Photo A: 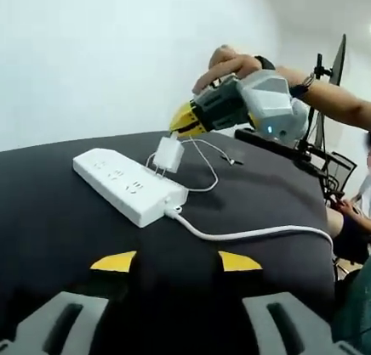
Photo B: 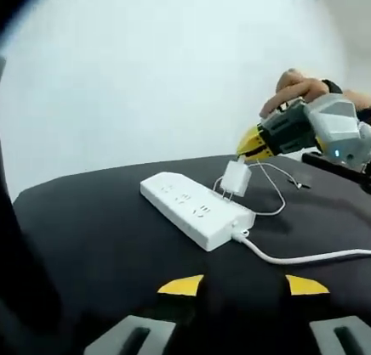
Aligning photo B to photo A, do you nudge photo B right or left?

left

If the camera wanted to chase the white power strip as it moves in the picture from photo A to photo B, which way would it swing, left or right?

right

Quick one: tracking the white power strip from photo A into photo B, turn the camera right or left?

right

